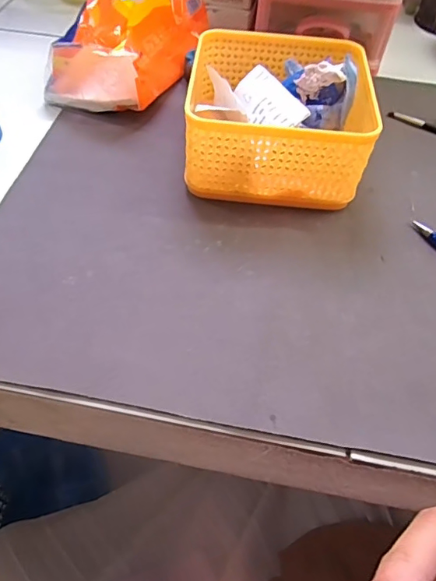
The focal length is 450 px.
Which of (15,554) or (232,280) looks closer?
(232,280)

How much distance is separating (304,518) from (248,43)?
45.0 centimetres

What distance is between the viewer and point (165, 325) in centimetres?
27.3

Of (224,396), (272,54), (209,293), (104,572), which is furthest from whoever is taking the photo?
(104,572)

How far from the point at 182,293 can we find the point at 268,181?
106mm

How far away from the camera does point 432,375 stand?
26.4cm

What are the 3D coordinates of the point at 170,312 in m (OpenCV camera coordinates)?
(-0.029, 0.014, 0.279)

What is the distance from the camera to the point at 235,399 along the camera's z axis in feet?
0.798

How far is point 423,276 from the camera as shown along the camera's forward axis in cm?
30.9

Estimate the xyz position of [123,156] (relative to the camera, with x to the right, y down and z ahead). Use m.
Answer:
(-0.077, -0.108, 0.368)

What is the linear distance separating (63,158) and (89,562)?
39.8 cm

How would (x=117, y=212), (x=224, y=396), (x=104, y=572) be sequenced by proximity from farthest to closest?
(x=104, y=572) → (x=117, y=212) → (x=224, y=396)

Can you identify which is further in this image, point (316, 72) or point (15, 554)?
point (15, 554)

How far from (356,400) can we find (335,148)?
0.536 ft

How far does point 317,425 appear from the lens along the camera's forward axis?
9.51 inches

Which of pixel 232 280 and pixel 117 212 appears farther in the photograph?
pixel 117 212

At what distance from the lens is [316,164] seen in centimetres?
31.4

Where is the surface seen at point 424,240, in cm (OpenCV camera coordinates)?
(14.7, -3.5, 32.8)

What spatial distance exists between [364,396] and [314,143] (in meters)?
0.164

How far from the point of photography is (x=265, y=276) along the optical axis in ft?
0.979

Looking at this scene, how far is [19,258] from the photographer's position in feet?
0.964

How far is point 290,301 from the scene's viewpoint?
28.8cm

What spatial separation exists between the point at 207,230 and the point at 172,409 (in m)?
0.136
